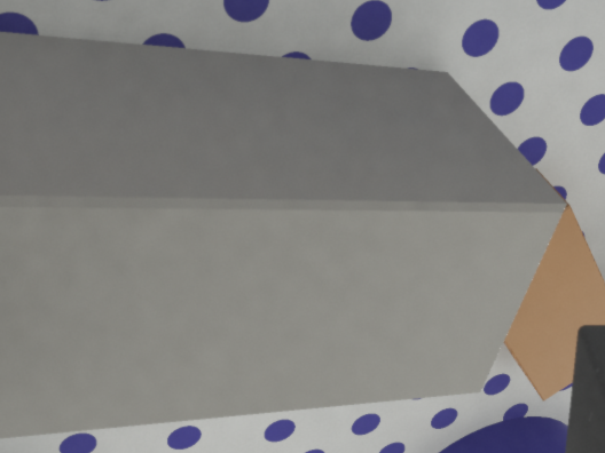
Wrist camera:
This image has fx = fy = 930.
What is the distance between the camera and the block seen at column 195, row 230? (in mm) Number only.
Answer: 128
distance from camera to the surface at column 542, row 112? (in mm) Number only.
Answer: 201
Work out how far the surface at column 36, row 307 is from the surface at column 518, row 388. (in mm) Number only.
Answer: 169
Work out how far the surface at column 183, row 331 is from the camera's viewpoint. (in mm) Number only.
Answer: 139
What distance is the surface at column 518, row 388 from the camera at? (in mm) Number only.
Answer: 261
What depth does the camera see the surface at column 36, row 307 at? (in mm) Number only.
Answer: 127
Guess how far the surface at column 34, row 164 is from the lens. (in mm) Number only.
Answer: 124
